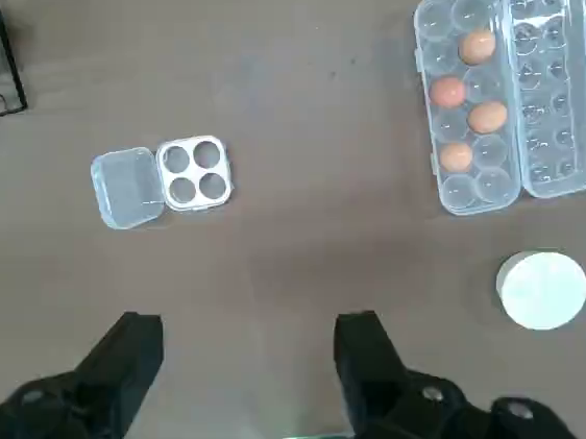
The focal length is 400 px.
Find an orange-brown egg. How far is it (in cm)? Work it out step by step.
Location: (456, 156)
Endpoints: (440, 157), (471, 157)
Apparent size = 471 - 440 = 31 px
Real size: about 4.2 cm
Depth = focal length * real size / apparent size = 400 * 4.2 / 31 = 54.2 cm
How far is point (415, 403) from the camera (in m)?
0.086
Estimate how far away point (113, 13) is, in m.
0.584
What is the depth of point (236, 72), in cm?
58.8
